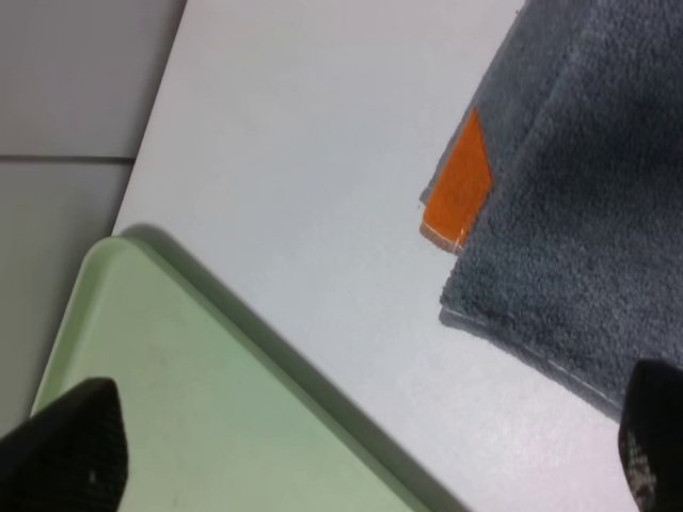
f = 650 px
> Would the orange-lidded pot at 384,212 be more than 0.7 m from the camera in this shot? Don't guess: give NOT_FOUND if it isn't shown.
NOT_FOUND
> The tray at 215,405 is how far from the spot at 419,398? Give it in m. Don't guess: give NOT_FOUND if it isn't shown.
0.117 m
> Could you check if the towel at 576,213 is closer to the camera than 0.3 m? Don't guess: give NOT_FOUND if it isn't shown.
yep
